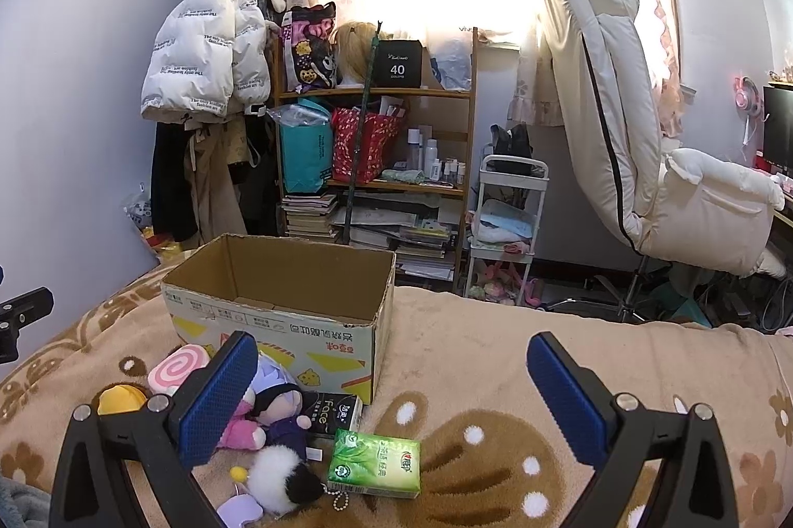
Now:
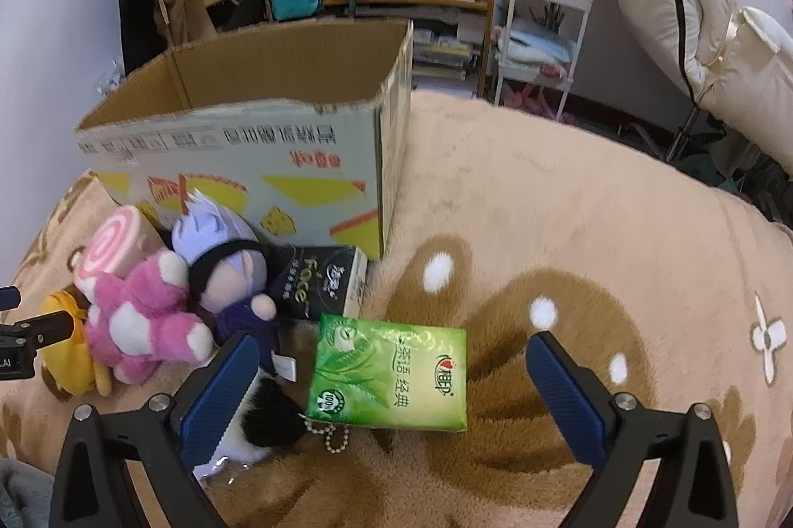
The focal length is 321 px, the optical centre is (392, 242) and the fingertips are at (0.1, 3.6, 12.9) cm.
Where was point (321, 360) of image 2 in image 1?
[337, 451]
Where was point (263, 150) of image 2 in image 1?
[311, 339]
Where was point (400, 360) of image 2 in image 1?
[381, 453]
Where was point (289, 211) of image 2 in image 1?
[318, 372]
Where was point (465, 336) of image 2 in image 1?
[419, 444]
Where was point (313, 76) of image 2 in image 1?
[329, 280]
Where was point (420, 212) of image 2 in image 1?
[396, 378]
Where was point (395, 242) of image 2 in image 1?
[380, 395]
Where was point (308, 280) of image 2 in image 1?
[327, 411]
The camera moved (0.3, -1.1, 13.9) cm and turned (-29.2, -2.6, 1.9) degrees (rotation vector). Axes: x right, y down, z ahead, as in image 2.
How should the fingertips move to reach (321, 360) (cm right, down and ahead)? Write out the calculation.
Same point in image 1: (337, 451)
Lens distortion: too large to triangulate
Depth ≈ 13.6 cm
Right of the camera ≈ -3.2 cm
Down from the camera ≈ 5.4 cm
Offset = (right, down, depth) - fingertips = (-3.2, 5.4, 13.6) - (0.1, 3.6, 12.9) = (-3.3, 1.8, 0.7) cm
Between the fingers? no
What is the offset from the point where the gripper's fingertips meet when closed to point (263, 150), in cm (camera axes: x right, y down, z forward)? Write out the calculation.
Same point in image 1: (311, 339)
Lens distortion: small
Corrected for the turn = (311, 339) rotated by (29.2, 2.6, -1.9) degrees = (329, 174)
Disparity in x = 329 - 263 = 66 px
Pixels from centre = 329 - 392 = -63 px
Depth = (focal length · move right - pixels from centre · move ahead) / disparity = (321 · 0.3 - (-63) · 13.9) / 66 = (96.3 - (-875.7)) / 66 = 972 / 66 = 14.7 cm
Right of the camera ≈ -6.5 cm
Down from the camera ≈ -4.6 cm
Offset = (right, down, depth) - fingertips = (-6.5, -4.6, 14.7) - (0.1, 3.6, 12.9) = (-6.6, -8.2, 1.8) cm
Between the fingers? no
